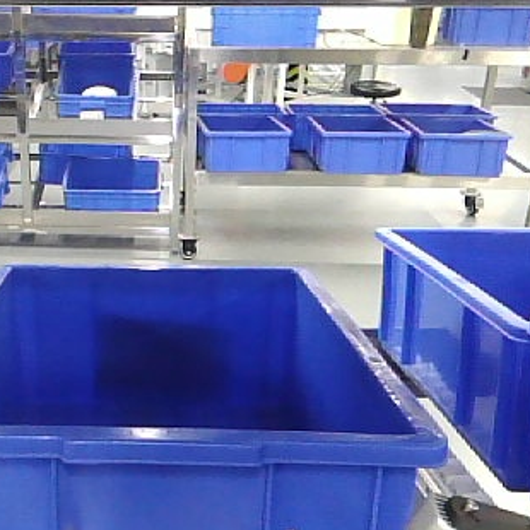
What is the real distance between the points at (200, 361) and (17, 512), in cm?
46.7
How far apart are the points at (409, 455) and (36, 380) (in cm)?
55.6
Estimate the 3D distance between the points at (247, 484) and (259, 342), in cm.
45.0
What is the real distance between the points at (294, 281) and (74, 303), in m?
0.25
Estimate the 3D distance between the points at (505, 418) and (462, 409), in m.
0.12
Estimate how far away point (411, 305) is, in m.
1.07
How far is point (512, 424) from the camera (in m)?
0.80
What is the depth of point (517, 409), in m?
0.79
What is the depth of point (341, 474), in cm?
52.9
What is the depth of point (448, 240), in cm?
119.0
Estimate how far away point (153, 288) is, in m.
0.96
